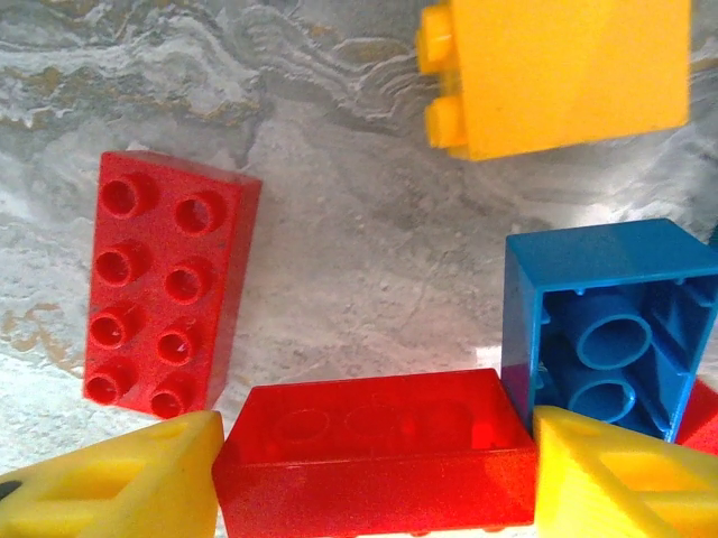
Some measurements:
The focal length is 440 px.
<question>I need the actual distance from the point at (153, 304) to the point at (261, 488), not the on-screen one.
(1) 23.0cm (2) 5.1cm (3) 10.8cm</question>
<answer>(2)</answer>
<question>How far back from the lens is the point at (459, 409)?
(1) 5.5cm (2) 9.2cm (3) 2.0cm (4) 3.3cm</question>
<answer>(2)</answer>
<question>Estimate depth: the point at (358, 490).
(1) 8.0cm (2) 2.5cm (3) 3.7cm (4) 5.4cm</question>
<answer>(1)</answer>
